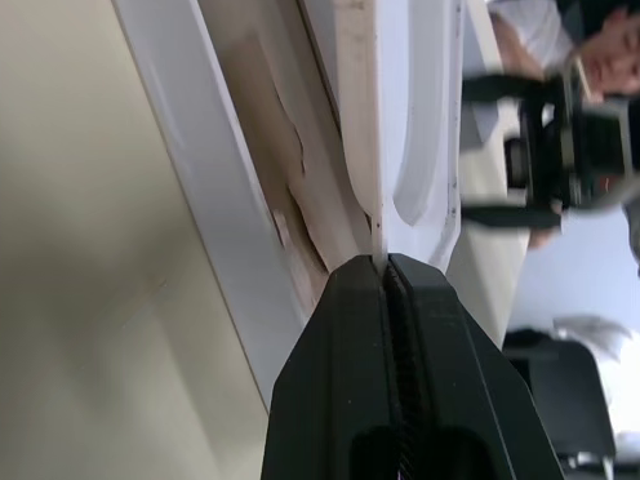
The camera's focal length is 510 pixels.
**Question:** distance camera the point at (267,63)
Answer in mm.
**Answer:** 166

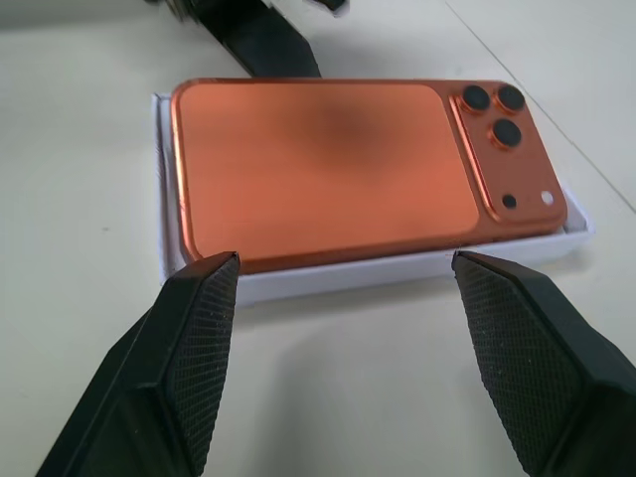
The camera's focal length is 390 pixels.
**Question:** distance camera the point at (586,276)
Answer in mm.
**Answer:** 185

